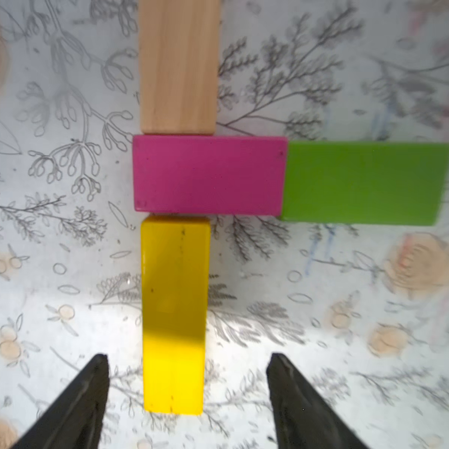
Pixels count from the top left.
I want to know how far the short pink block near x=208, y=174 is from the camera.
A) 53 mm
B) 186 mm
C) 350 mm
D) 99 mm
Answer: D) 99 mm
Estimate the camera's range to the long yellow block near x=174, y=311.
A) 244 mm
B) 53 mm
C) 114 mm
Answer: C) 114 mm
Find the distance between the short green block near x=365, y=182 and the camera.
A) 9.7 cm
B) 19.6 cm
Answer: A) 9.7 cm
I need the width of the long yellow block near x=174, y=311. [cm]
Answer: 2.9 cm.
